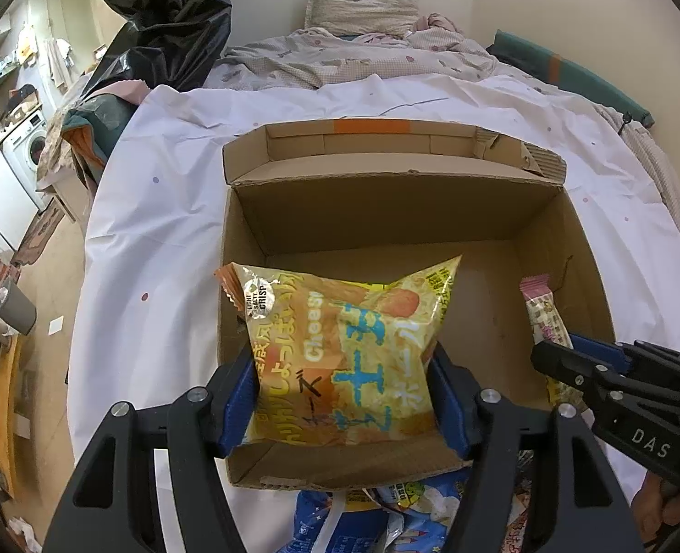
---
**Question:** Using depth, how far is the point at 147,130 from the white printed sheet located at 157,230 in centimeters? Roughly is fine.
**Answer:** around 18cm

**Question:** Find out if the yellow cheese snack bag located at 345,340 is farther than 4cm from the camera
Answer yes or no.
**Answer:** yes

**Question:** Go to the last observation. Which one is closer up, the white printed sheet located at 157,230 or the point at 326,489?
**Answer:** the point at 326,489

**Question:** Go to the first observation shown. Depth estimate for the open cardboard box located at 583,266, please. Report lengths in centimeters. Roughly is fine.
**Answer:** around 17cm

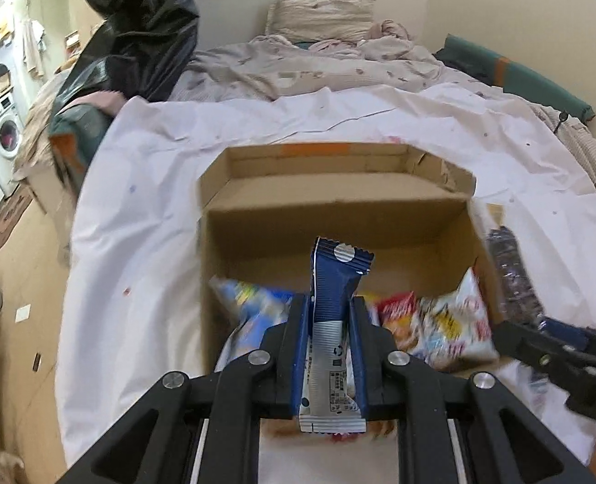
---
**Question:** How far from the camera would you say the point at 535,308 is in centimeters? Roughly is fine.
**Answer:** around 14cm

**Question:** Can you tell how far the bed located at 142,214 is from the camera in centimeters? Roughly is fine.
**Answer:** around 39cm

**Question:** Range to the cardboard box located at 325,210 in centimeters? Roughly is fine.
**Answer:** around 26cm

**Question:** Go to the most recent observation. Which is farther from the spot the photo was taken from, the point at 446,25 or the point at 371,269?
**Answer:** the point at 446,25

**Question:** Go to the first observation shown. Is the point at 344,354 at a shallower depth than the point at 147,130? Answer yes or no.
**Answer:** yes

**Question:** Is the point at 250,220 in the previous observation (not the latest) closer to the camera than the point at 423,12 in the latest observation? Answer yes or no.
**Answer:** yes

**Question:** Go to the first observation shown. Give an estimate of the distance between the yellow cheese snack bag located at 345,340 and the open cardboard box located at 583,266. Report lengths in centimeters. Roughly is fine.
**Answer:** around 22cm

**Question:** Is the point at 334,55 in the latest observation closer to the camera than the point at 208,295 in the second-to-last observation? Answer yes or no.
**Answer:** no

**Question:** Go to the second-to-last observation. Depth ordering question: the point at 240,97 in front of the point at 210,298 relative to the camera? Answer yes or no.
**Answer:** no

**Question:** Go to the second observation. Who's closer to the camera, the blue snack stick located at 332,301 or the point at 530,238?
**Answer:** the blue snack stick located at 332,301

